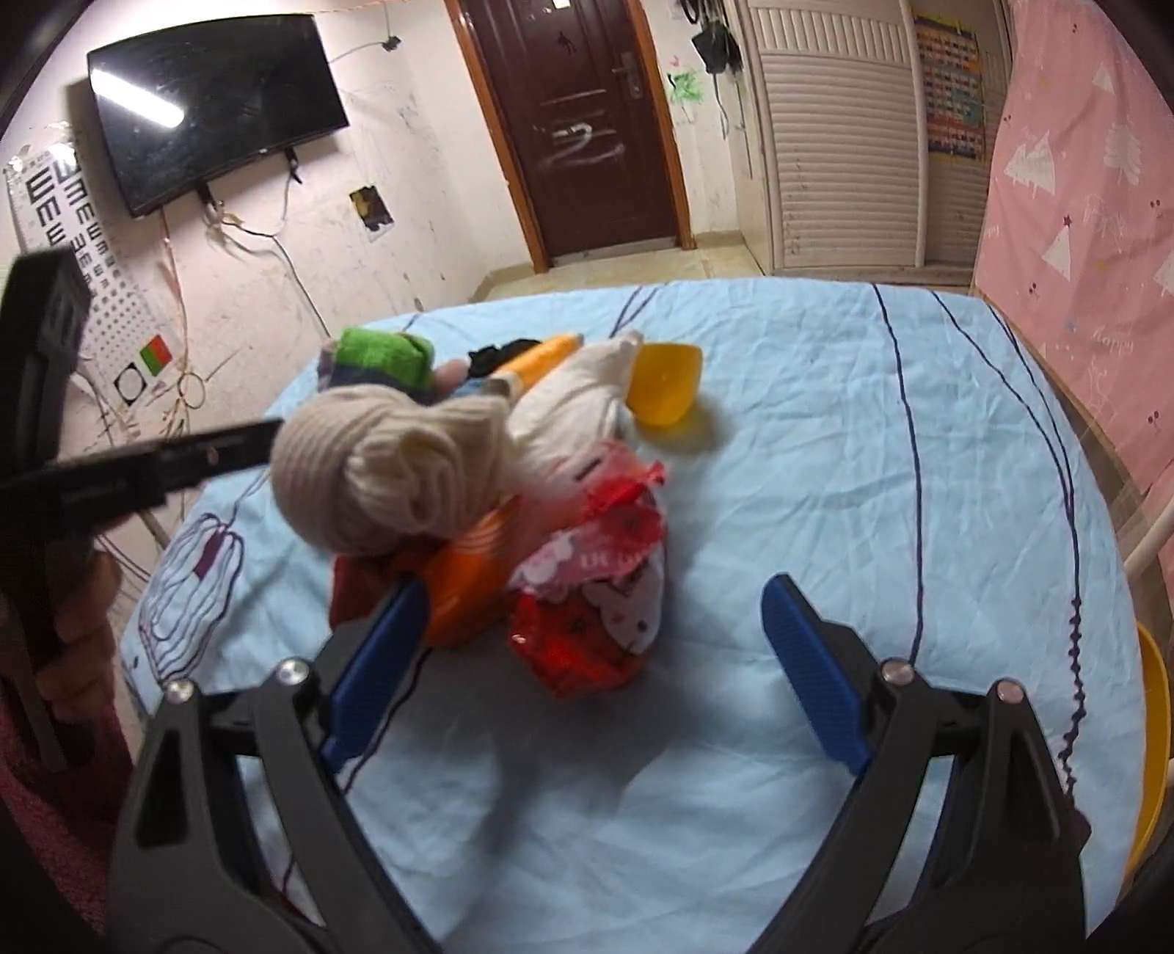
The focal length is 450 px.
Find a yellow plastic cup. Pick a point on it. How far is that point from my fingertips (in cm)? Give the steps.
Where the fingertips would meet: pixel (598, 587), depth: about 12.9 cm
Yellow plastic cup: pixel (666, 376), depth: about 18.8 cm
Forward = object depth - fingertip depth = 18.8 - 12.9 = 5.9 cm
Right of the fingertips: about 2.9 cm
Down from the fingertips: about -7.3 cm
Straight-line distance = sqrt(forward^2 + right^2 + down^2) = sqrt(5.9^2 + 2.9^2 + (-7.3)^2) = 9.8 cm
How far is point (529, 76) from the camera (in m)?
1.62
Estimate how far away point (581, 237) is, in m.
2.29
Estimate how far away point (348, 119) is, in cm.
107.8
